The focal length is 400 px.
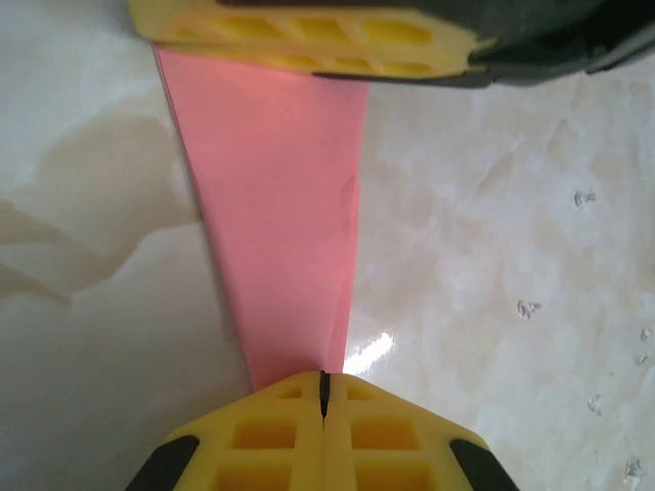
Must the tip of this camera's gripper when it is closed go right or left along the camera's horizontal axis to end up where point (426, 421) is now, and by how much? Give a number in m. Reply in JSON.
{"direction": "right", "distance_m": 0.017}

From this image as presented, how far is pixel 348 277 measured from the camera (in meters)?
0.099

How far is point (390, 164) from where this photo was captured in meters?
0.106

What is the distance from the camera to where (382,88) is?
0.347 feet

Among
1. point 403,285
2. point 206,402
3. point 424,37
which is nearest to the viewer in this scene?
point 424,37

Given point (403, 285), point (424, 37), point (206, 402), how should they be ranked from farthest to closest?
point (403, 285) → point (206, 402) → point (424, 37)

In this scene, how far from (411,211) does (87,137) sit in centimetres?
7.7

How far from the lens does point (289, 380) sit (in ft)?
0.284

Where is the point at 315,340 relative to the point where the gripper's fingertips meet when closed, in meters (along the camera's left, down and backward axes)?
(0.002, -0.013, 0.000)

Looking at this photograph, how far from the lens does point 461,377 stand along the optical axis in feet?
0.382

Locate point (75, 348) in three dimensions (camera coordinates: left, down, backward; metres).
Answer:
(0.044, 0.018, -0.071)

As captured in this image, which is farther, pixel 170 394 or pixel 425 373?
pixel 425 373

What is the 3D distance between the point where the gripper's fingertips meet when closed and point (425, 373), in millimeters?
32

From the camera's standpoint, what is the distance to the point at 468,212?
0.120 m

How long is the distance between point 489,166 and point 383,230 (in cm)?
4.7

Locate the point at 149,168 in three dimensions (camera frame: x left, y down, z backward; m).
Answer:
(0.033, -0.016, -0.078)

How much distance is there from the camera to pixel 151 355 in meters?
0.078

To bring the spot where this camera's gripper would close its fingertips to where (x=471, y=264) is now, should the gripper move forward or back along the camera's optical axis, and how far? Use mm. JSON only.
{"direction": "forward", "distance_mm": 26}

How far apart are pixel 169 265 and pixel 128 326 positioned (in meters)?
0.014

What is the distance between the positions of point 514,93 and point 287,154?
0.285ft

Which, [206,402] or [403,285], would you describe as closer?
[206,402]

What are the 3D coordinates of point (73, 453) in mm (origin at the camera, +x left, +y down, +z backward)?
(44, 36, -71)

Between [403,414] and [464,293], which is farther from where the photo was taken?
[464,293]

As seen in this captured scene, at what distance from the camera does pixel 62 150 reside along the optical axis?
0.234 ft

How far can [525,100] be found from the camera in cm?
13.4

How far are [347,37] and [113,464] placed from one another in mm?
87
